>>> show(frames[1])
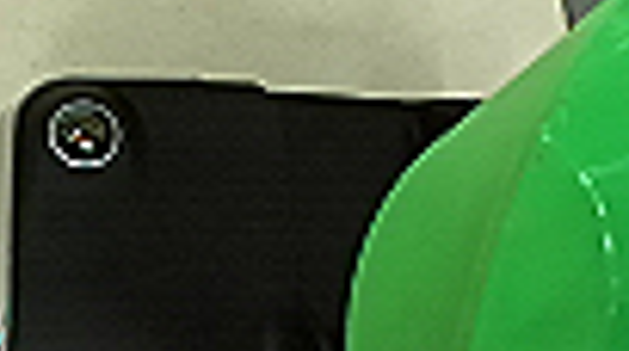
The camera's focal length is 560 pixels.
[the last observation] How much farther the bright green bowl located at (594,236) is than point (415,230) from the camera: 5.2 cm.
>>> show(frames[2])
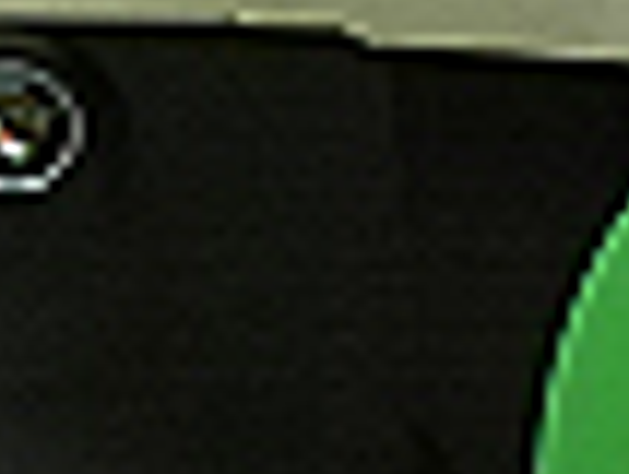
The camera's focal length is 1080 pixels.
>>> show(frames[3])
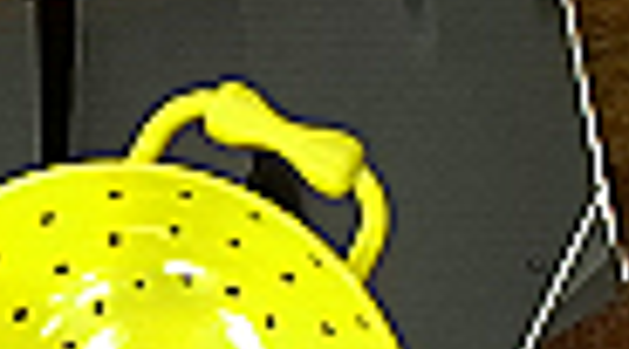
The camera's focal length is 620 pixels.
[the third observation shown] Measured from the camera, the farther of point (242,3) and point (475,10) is point (242,3).
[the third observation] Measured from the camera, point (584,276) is 37.8 cm away.
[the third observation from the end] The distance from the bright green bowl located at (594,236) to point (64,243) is 36.3 cm.
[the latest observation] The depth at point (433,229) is 39.9 cm.
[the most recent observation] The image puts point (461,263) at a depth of 39.0 cm.
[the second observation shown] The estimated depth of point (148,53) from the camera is 48.0 cm.
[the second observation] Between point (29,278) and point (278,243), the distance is 10.4 cm.
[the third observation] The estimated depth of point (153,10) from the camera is 55.8 cm.
